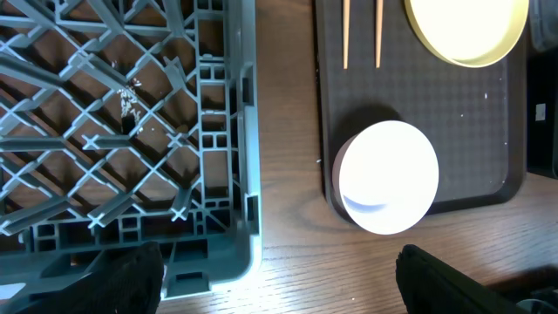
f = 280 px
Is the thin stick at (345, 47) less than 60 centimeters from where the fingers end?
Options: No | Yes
Yes
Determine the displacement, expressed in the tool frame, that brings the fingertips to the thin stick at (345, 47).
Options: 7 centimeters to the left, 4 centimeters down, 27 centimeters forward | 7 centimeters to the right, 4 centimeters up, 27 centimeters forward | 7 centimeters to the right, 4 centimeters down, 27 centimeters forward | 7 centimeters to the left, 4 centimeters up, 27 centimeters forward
7 centimeters to the right, 4 centimeters up, 27 centimeters forward
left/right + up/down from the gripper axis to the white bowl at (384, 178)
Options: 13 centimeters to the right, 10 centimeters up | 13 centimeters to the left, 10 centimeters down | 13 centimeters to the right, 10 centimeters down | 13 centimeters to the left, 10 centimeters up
13 centimeters to the right, 10 centimeters down
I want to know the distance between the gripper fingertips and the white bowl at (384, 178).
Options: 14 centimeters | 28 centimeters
28 centimeters
